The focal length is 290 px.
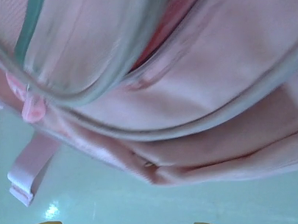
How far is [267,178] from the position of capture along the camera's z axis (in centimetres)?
19.7

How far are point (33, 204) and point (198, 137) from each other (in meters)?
0.199

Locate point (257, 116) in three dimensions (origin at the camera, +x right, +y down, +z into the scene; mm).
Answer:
(45, 2, 125)

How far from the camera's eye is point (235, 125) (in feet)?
0.422

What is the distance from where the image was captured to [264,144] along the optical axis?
12.7cm

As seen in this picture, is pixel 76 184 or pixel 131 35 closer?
pixel 131 35

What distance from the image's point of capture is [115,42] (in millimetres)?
103

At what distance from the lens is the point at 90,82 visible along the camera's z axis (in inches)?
4.35

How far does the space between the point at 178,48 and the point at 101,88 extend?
35mm

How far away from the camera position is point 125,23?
0.329ft

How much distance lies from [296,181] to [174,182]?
0.331 ft

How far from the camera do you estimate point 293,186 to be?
19.3 centimetres

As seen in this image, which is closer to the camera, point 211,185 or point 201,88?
point 201,88

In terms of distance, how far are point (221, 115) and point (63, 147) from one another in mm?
161

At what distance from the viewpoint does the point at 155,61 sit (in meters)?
0.124

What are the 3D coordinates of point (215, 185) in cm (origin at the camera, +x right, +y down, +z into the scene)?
(4.7, 5.3, 20.8)

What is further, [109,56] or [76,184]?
[76,184]

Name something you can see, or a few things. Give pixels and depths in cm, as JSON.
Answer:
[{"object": "student bag", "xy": [198, 82], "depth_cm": 12.1}]
